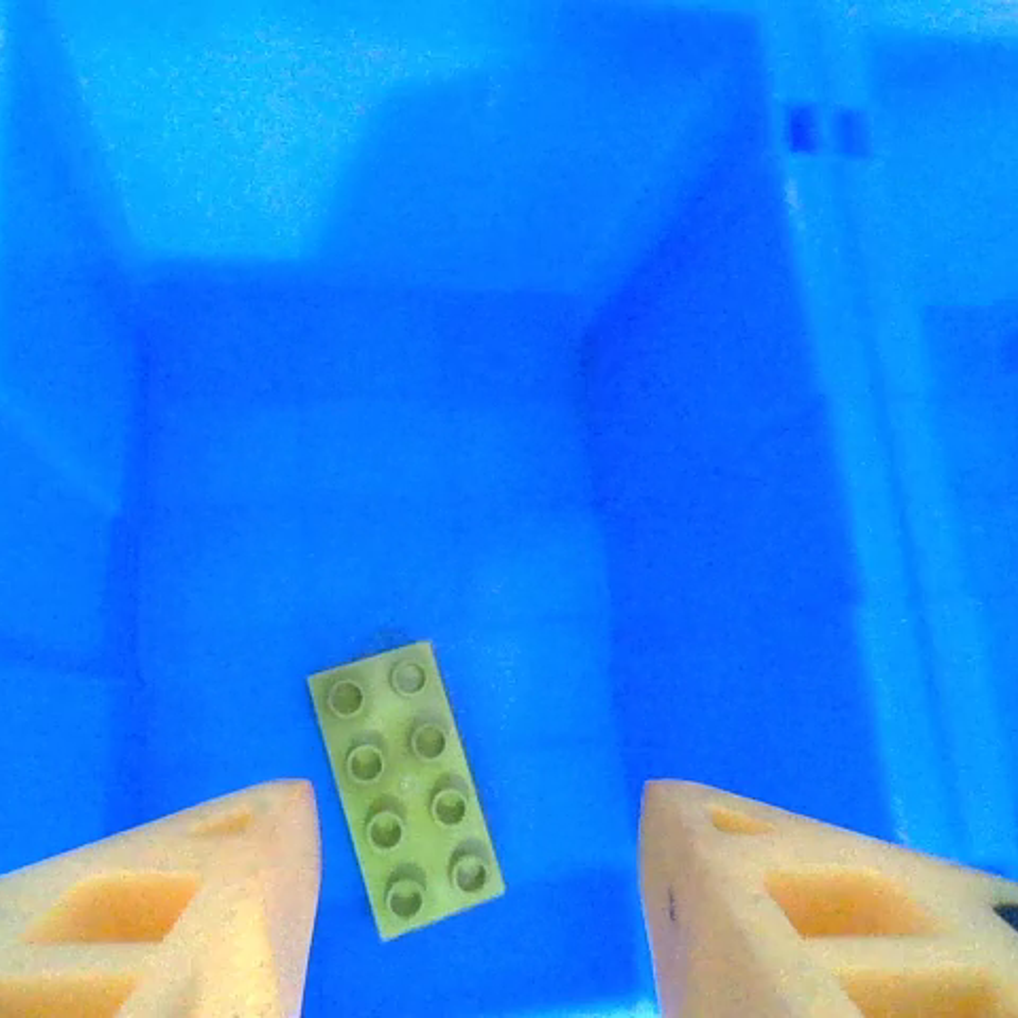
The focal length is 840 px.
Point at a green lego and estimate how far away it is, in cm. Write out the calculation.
Location: (404, 787)
Endpoints: (367, 657), (444, 918)
Size in pixels = sqrt((444 - 367)^2 + (918 - 657)^2) = 272 px
Real size: about 6.3 cm
Distance = focal length * real size / size in pixels = 840 * 6.3 / 272 = 19.5 cm
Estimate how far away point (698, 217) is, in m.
0.183
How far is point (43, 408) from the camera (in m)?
0.147
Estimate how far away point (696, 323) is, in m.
0.187
